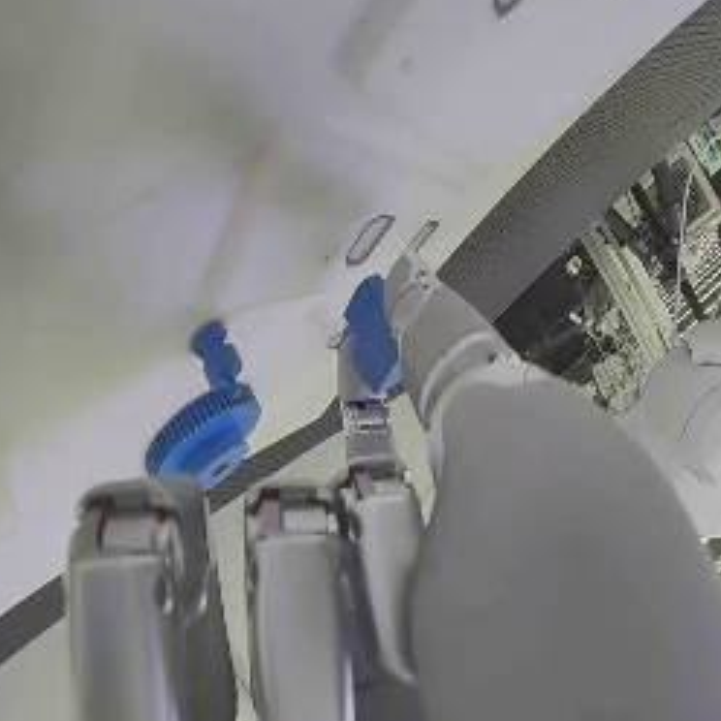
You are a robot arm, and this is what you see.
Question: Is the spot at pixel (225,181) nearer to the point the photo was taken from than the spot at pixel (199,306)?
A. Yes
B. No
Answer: A. Yes

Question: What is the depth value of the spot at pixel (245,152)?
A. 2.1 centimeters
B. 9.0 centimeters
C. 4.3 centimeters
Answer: B. 9.0 centimeters

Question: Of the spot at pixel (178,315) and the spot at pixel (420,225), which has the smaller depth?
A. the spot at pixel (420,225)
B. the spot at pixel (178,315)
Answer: B. the spot at pixel (178,315)

